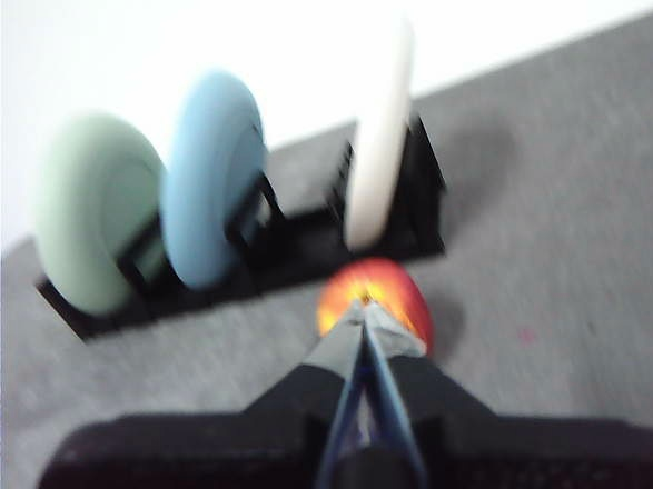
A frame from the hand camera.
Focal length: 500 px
**How far forward is the blue plate at (x=218, y=150), measured from the fingertips along where the gripper points?
1) 7.4 inches
2) 11.1 inches**
2

**Do you need to move left to be aligned with the blue plate at (x=218, y=150)?
1) No
2) Yes**
2

